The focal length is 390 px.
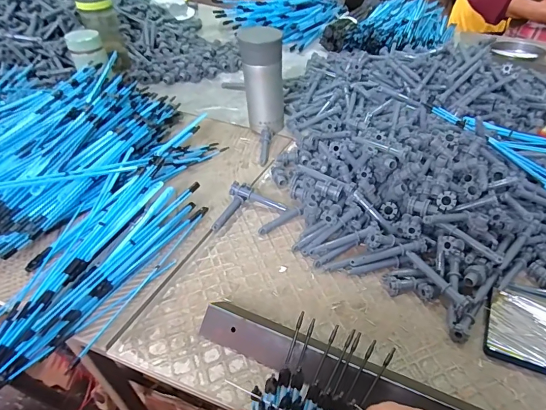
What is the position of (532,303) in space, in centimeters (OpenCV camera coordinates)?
(30.2, 11.4, 41.7)

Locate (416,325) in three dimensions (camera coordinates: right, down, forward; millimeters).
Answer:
(161, 135, 413)

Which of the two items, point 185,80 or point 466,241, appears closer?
point 466,241

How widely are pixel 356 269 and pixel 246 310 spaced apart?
143mm

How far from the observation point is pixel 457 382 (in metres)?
0.358

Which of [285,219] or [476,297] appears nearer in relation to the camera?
[476,297]

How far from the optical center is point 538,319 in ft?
1.327

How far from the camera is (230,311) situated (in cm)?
42.0

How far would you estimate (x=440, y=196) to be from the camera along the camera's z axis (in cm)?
47.8

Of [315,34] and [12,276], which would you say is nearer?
[12,276]

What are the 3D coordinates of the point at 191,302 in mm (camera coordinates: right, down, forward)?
(-93, 115, 464)

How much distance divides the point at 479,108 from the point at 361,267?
0.414m

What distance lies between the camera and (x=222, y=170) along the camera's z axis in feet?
2.190

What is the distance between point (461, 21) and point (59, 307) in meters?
1.915

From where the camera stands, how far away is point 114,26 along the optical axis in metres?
0.945

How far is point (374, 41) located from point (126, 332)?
88.1 centimetres

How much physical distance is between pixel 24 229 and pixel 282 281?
336mm

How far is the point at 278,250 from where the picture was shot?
1.695ft

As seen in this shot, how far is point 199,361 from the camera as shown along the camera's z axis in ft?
1.327

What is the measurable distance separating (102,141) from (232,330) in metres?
0.393

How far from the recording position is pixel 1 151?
593 millimetres

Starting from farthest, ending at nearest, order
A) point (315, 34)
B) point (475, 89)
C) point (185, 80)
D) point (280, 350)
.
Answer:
1. point (315, 34)
2. point (185, 80)
3. point (475, 89)
4. point (280, 350)

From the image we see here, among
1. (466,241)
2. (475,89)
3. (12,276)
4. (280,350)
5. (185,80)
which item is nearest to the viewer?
(280,350)
